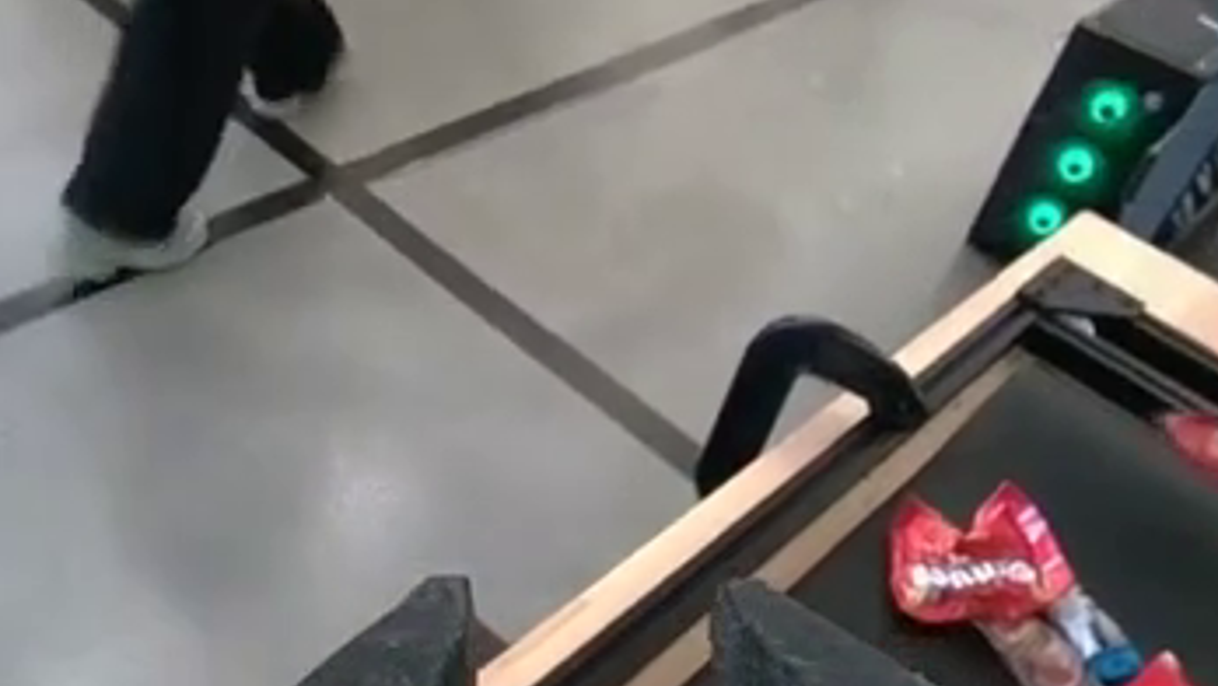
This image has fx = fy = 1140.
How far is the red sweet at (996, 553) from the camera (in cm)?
53.2
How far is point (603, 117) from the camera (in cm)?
254.2
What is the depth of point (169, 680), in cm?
142.9
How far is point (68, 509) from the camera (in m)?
1.599
